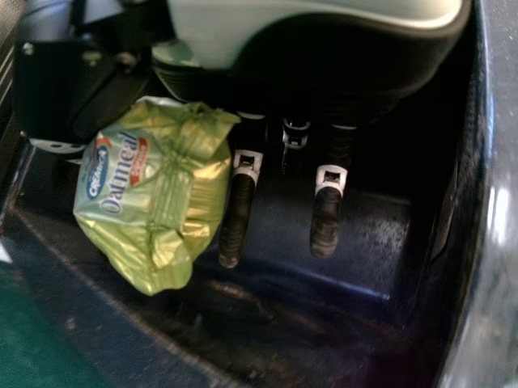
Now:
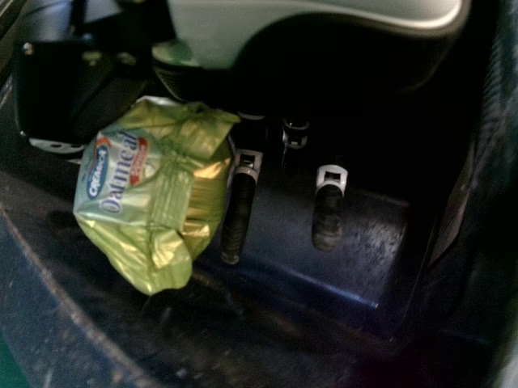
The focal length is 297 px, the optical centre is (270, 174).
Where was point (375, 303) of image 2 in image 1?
[387, 295]
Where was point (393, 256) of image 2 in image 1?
[400, 251]
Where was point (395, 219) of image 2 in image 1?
[399, 217]
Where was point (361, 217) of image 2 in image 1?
[367, 217]
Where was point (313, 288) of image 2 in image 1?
[330, 286]
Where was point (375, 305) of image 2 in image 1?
[387, 297]
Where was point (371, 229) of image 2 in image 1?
[378, 228]
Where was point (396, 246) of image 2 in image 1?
[402, 242]
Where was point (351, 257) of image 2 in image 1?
[362, 255]
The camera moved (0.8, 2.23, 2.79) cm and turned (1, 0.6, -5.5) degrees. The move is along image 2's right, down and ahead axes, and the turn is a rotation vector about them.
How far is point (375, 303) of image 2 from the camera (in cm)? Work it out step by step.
In image 1: (387, 295)
Lens distortion: too large to triangulate
Depth by eye ≈ 27.6 cm
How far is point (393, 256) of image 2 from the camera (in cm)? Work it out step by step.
In image 1: (400, 251)
Lens distortion: too large to triangulate
Depth by eye ≈ 29.3 cm
